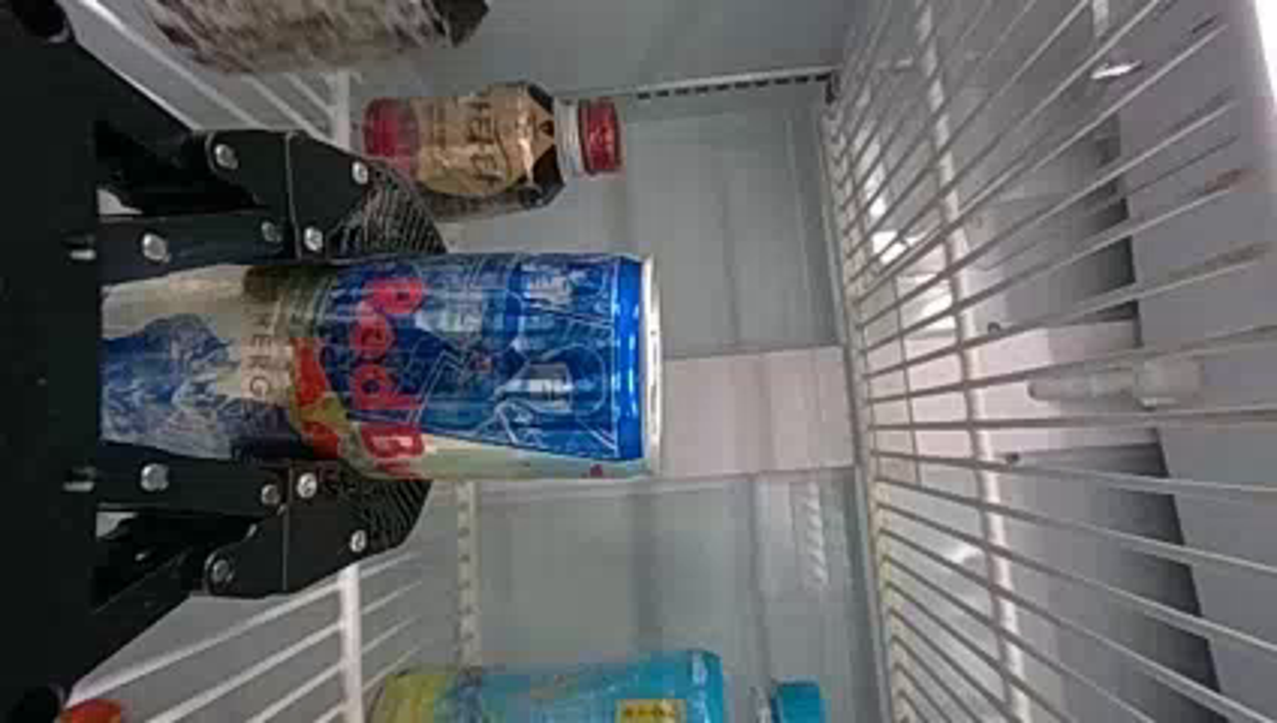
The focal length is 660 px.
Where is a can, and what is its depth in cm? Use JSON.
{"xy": [438, 369], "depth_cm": 13.6}
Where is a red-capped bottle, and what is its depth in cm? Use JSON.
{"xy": [489, 146], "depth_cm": 32.4}
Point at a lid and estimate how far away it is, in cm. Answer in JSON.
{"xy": [588, 122], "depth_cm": 33.6}
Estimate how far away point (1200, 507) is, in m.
0.40
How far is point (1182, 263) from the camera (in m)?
0.40
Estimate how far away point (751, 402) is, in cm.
45.8
